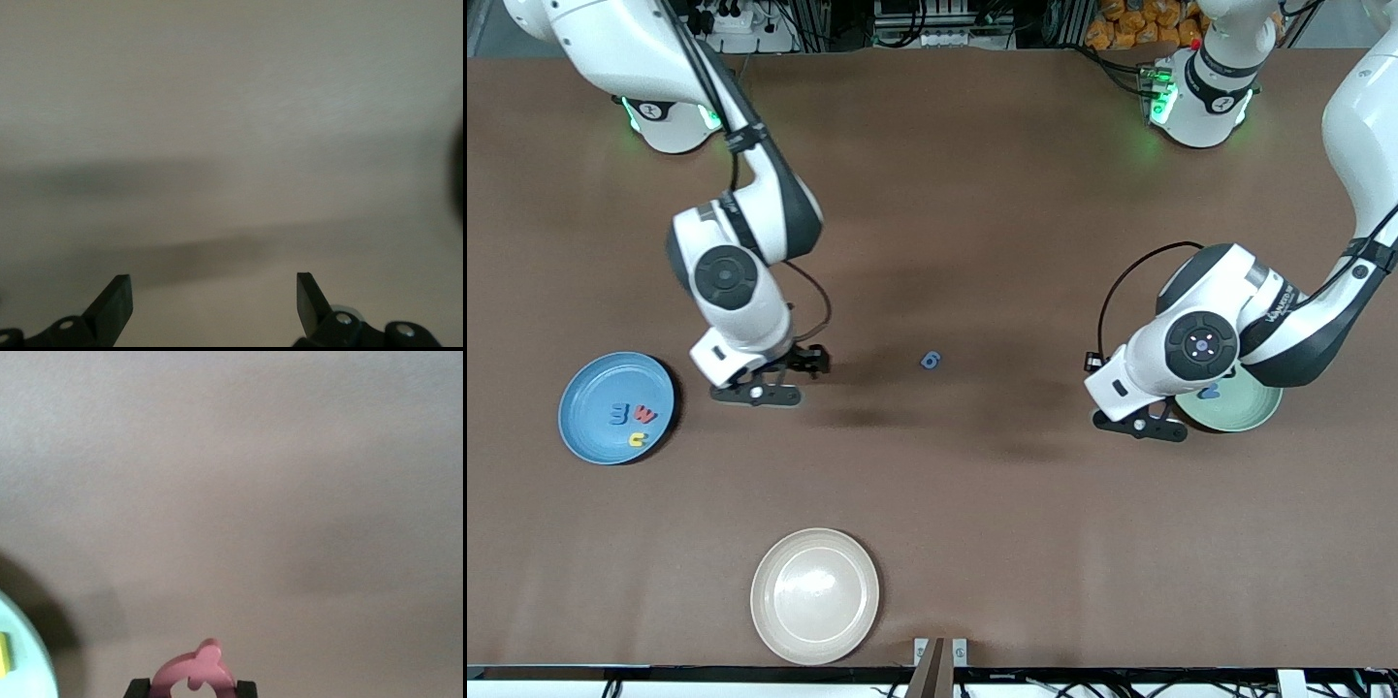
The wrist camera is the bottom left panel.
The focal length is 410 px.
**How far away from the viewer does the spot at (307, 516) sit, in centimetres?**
24.9 cm.

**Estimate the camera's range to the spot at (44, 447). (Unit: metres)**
0.235 m.

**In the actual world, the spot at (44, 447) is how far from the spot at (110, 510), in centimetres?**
5.0 cm.

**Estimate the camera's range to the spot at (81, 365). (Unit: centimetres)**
22.4 cm.

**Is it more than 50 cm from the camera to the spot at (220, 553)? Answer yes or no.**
No.

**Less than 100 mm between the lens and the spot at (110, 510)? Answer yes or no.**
No.

